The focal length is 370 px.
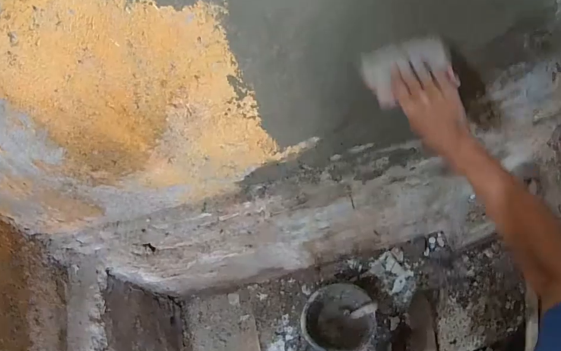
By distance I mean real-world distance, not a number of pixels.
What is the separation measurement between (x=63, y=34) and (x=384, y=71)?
1.746 ft

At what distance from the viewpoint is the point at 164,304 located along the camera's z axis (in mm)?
1513

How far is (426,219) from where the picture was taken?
1.281 metres

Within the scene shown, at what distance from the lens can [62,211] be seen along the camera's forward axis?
0.943 m

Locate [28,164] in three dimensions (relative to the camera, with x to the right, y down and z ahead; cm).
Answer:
(-60.3, -2.0, 72.8)

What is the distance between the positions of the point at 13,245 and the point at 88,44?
32.01 inches

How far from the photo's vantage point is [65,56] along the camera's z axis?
1.688 feet

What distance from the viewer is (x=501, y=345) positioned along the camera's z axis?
1155 mm

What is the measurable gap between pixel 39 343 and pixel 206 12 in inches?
43.17

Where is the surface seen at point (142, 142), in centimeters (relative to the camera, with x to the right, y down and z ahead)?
(-29.5, -6.9, 74.2)

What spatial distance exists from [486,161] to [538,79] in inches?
22.03

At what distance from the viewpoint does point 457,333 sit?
1.224m

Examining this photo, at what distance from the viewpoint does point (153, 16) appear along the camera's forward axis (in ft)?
1.618

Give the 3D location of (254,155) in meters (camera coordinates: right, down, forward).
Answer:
(-0.060, -0.046, 0.850)

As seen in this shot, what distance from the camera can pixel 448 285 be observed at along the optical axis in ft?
4.412

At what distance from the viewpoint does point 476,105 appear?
2.607 feet
